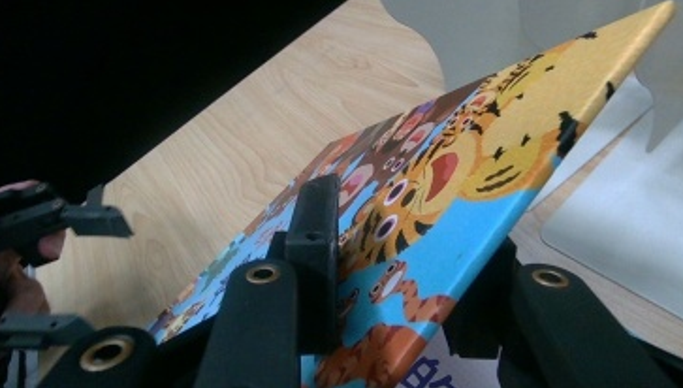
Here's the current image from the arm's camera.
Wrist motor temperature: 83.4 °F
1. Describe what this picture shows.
Black gripper jaws hold a colourful board or book with cartoon animals, including a tiger, at an angle over a light wooden surface, with another black gripper at the left edge.
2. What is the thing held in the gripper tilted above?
A light wood-grain surface
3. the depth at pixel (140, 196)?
44.3 cm.
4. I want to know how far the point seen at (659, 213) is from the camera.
22.1 cm.
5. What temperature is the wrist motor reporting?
The wrist motor is reporting 83.4 °F.
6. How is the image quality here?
The picture is somewhat soft and grainy, but the main things are easy to make out.
